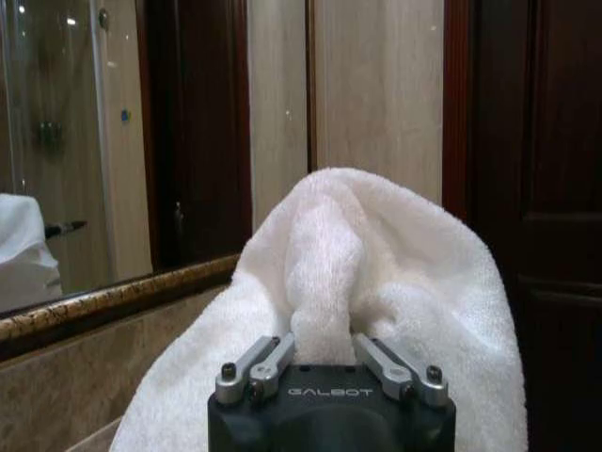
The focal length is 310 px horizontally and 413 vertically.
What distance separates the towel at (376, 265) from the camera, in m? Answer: 0.203 m
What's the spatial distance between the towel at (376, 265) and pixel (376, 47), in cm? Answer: 88.4 cm
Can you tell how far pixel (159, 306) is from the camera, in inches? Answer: 22.0 in
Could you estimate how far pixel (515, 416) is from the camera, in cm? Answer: 15.3 cm
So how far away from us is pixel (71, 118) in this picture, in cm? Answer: 196.1 cm
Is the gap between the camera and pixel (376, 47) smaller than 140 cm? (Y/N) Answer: Y
